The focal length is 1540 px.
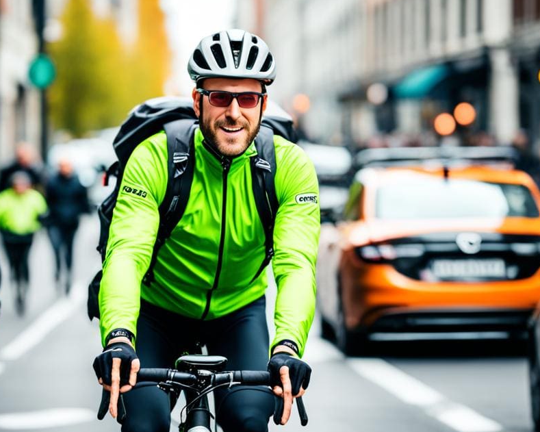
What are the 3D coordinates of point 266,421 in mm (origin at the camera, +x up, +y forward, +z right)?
(-608, 4564, -10)

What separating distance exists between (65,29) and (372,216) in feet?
202

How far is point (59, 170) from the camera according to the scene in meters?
20.3

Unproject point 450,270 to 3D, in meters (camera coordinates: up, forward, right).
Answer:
(-0.42, 12.09, 1.41)

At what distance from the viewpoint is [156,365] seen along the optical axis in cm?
493

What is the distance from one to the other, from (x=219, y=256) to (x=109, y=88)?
231 feet

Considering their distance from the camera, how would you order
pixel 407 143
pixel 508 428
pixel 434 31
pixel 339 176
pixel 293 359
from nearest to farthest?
pixel 293 359 < pixel 508 428 < pixel 339 176 < pixel 407 143 < pixel 434 31

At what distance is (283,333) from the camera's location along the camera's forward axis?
446 cm

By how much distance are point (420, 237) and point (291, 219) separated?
726 centimetres

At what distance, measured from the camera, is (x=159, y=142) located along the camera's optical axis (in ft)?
16.2

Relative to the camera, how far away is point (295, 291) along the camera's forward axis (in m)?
4.60

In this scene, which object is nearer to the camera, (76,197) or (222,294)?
(222,294)

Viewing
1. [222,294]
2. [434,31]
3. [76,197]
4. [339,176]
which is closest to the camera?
[222,294]

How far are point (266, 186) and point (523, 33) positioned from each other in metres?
36.2

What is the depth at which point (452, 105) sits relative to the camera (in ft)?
160

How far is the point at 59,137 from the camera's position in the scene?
2725 inches

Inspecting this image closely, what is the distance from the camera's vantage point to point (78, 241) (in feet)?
108

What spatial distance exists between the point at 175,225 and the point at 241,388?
60 centimetres

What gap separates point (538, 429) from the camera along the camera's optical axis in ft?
28.9

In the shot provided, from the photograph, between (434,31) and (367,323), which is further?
(434,31)

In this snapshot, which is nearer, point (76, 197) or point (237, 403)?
point (237, 403)

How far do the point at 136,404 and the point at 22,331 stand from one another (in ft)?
35.6

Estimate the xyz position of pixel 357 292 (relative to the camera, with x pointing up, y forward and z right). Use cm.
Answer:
(-60, 1213, 69)
